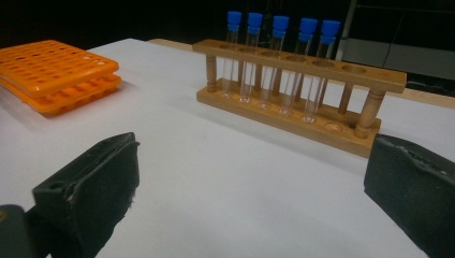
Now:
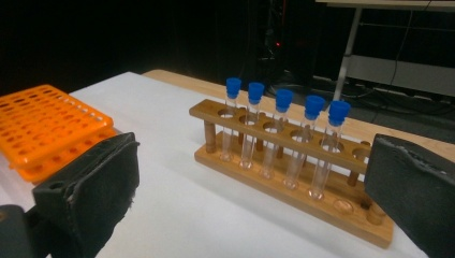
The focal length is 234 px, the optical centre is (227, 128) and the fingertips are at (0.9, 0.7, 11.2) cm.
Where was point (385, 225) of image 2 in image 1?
[370, 138]
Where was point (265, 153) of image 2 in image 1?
[262, 92]
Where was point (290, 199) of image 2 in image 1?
[285, 124]
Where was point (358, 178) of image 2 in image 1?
[348, 108]
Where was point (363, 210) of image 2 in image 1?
[350, 129]
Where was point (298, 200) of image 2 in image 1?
[293, 123]
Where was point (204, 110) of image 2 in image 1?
[206, 44]
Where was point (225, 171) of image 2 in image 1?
[226, 107]
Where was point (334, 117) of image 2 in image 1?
[324, 34]
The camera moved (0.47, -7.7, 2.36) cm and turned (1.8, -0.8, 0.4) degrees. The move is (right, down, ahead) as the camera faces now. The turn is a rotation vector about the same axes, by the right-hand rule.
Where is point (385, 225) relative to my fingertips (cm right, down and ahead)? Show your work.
In image 1: (370, 138)
Lens distortion: small
With the camera's turn undone = (370, 138) rotated by (-1.8, 0.8, -0.4) degrees = (375, 144)
Shift in y = 144 - 225 = -81 px
Pixels from centre = 144 - 128 = 16 px
Depth = (focal length * move down - pixels from centre * move ahead) / shift = (234 * (-7.7) - 16 * 2.36) / (-81) = (-1801.8 - 37.76) / (-81) = -1839.56 / (-81) = 22.7 cm
Right of the camera: about 15.6 cm
Down from the camera: about 9.5 cm
Offset = (right, down, depth) - fingertips = (15.6, 9.5, 22.7) - (0.9, 0.7, 11.2) = (14.7, 8.8, 11.5) cm
Is that point where the fingertips would close? no
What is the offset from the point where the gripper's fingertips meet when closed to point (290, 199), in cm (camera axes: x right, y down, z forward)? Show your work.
In image 1: (285, 124)
Lens distortion: small
With the camera's turn undone = (285, 124) rotated by (-1.8, 0.8, -0.4) degrees = (288, 131)
Shift in y = 131 - 199 = -68 px
Pixels from centre = 131 - 128 = 3 px
Depth = (focal length * move down - pixels from centre * move ahead) / shift = (234 * (-7.7) - 3 * 2.36) / (-68) = (-1801.8 - 7.08) / (-68) = -1808.88 / (-68) = 26.6 cm
Right of the camera = (x - centre x) * depth / focal length = (290 - 227) * 26.6 / 234 = 7.2 cm
Down from the camera = (y - centre y) * depth / focal length = (199 - 128) * 26.6 / 234 = 8.1 cm
Offset = (right, down, depth) - fingertips = (7.2, 8.1, 26.6) - (0.9, 0.7, 11.2) = (6.3, 7.4, 15.4) cm
Is that point where the fingertips would close? no
